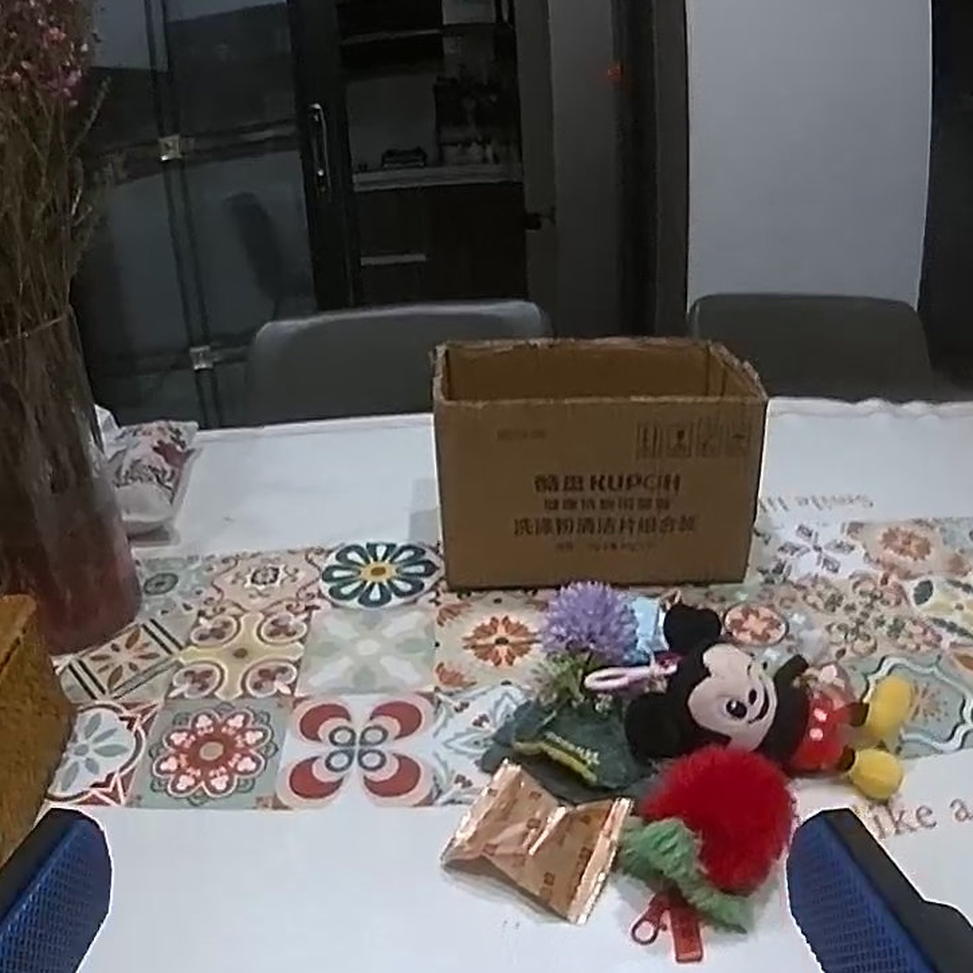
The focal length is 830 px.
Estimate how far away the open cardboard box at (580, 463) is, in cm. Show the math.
Actual size ≈ 23.2 cm
Opposite edges: (436, 468), (762, 457)
Size in pixels = √((762 - 436)² + (468 - 457)²) = 326 px
Distance = focal length · actual size / size in pixels = 830 · 23.2 / 326 = 59.1 cm
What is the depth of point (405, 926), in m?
0.38
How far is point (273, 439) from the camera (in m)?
0.92
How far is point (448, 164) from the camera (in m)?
3.39
